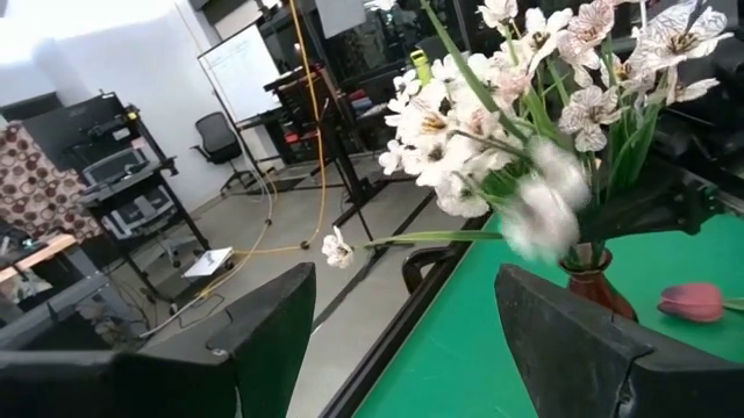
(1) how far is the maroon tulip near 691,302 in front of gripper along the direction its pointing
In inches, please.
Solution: ~8.2 in
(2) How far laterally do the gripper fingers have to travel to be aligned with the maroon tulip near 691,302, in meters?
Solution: Right by 0.290 m
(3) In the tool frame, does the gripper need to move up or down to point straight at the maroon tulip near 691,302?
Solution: Down
